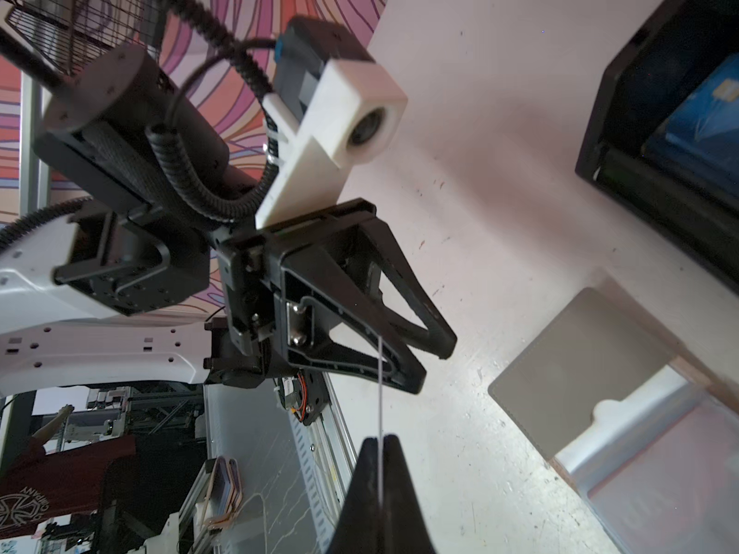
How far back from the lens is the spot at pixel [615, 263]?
20.6 cm
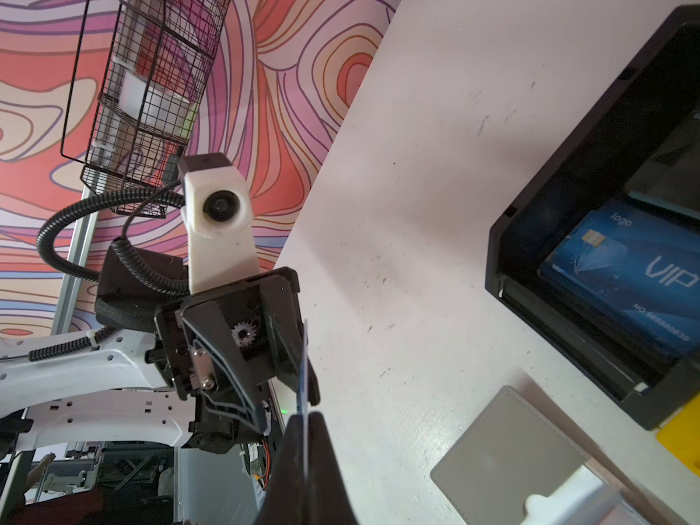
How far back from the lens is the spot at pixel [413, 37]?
48.9 cm
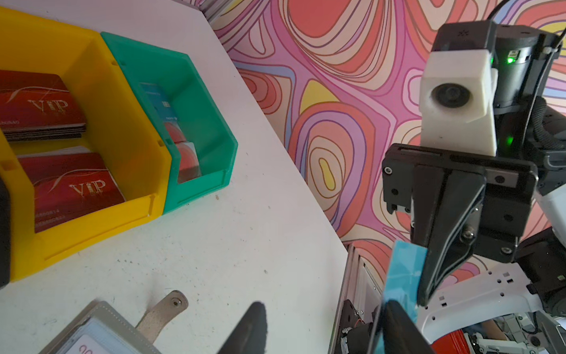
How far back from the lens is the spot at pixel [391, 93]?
63.5 cm
